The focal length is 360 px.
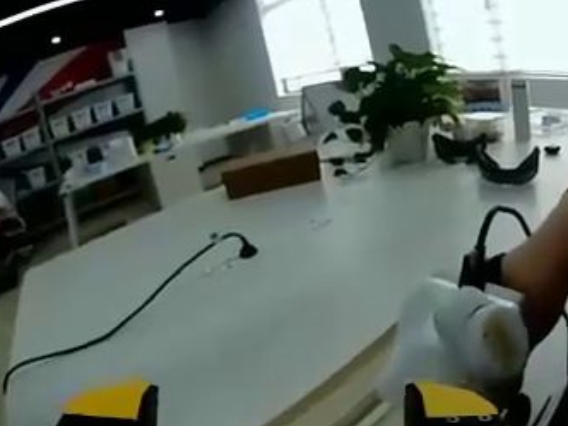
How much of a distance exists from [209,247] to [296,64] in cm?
438.5

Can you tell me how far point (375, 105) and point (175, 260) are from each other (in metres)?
0.757

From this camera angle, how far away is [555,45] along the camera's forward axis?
190.9cm

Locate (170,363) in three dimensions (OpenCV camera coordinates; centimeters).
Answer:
(-16.0, 20.8, 45.6)

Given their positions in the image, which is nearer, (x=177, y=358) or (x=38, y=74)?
(x=177, y=358)

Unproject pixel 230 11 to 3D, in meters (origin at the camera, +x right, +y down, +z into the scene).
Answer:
(-0.918, -3.354, 5.320)

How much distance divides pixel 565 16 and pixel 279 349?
113.72 inches

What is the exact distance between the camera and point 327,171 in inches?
46.49

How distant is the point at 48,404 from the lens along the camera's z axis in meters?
0.390

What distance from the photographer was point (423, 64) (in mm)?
1026

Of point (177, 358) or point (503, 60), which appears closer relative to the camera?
point (177, 358)

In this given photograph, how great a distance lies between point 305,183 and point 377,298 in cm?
67.3

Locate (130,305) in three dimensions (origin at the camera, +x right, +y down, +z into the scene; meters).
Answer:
(-0.292, 0.173, 0.630)

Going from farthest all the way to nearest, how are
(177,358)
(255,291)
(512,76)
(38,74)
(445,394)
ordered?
(38,74) > (512,76) > (255,291) > (177,358) > (445,394)

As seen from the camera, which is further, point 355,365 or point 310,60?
point 310,60

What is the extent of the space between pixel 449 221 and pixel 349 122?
20.74 inches

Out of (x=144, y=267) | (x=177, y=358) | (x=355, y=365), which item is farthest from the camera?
(x=144, y=267)

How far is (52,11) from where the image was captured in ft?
13.420

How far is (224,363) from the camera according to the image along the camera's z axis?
438 millimetres

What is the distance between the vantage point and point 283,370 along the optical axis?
1.331 ft

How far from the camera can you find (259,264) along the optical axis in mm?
681

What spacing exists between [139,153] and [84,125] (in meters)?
2.447

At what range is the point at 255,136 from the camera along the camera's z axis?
379.9 centimetres
